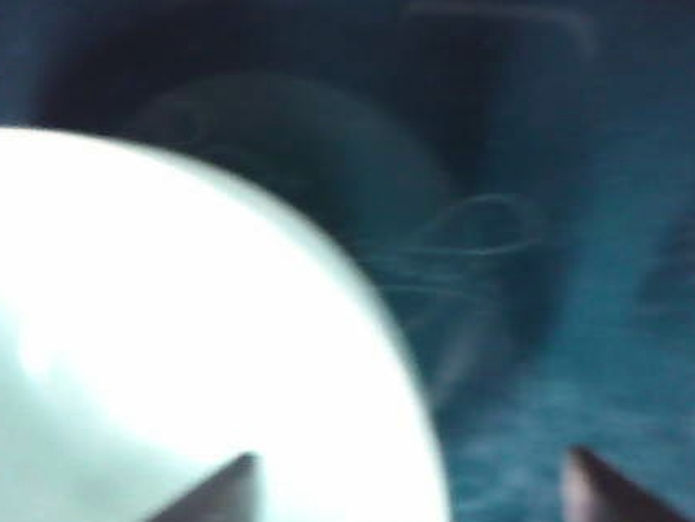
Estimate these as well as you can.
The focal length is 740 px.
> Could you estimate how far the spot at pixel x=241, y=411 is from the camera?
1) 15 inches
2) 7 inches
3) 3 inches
2)
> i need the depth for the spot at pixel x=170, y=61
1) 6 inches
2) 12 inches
1)
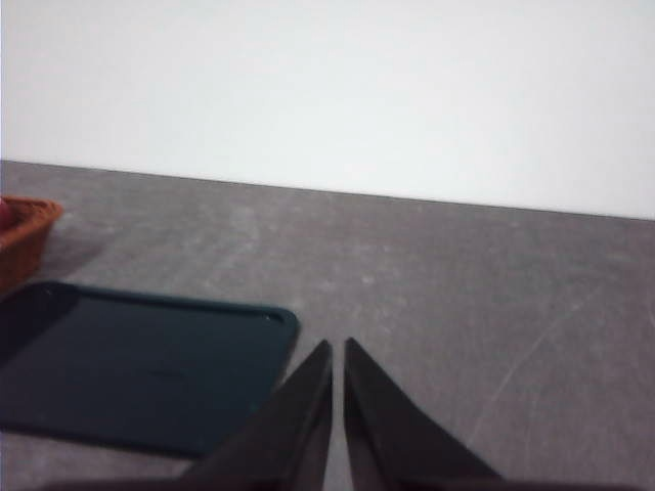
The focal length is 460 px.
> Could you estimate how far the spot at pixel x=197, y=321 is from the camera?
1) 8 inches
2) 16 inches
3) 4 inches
2)
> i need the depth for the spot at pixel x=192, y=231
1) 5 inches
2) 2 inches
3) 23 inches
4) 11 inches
3)
